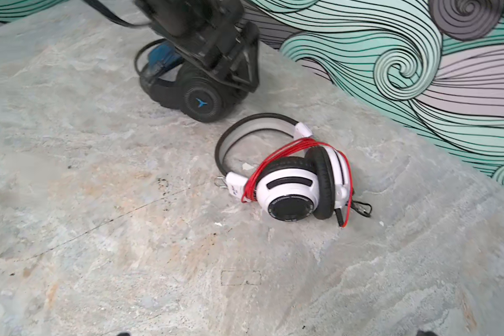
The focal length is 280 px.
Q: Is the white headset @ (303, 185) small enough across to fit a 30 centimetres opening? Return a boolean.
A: True
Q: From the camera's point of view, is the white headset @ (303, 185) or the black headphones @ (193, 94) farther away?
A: Farther: the black headphones
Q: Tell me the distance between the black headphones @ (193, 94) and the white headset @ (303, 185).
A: The distance is about 23.4 centimetres.
